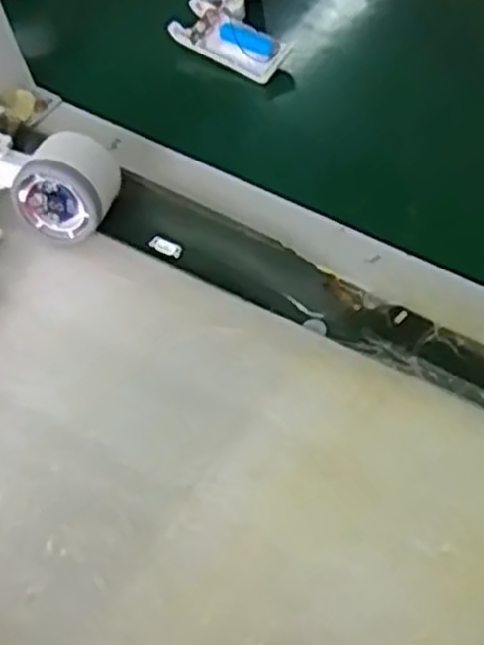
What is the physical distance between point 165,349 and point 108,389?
4.3cm

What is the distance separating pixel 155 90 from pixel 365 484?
17.15 inches

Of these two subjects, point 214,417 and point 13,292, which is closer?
point 214,417

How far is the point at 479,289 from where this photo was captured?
1.590 feet

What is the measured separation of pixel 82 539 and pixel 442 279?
0.887 ft

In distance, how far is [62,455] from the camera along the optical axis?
442 mm

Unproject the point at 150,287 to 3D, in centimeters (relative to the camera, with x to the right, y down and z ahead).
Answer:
(-5.8, -2.1, 50.6)

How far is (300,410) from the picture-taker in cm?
43.7

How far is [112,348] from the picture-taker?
1.574 ft

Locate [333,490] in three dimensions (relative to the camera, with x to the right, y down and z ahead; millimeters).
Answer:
(48, 89, 397)

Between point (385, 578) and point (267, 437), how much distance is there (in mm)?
104

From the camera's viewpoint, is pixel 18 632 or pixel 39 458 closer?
pixel 18 632

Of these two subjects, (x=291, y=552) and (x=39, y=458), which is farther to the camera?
(x=39, y=458)

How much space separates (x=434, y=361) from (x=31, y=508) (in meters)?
0.25

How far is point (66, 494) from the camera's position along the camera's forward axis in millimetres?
426

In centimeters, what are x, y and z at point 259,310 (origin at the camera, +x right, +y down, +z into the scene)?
(1.2, -0.7, 49.1)

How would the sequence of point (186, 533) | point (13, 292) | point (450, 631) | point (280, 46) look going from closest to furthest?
point (450, 631) → point (186, 533) → point (13, 292) → point (280, 46)

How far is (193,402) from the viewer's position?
1.480 ft

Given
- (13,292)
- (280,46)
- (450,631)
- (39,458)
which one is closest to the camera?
(450,631)

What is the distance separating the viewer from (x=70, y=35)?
790 millimetres

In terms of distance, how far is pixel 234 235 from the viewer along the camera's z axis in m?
0.52

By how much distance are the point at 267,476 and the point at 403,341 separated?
4.82 inches

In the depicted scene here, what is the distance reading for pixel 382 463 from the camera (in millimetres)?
401
